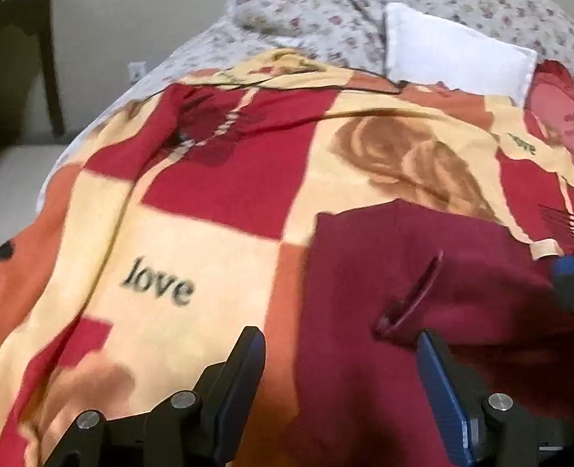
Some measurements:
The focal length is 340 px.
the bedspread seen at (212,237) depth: 24.1 centimeters
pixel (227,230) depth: 24.5 centimeters
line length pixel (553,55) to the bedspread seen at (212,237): 102.6 centimeters
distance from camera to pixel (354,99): 38.0 centimeters
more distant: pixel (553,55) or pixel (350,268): pixel (553,55)
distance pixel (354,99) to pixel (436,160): 12.3 centimeters
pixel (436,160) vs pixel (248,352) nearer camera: pixel (248,352)
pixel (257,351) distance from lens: 10.8 centimeters
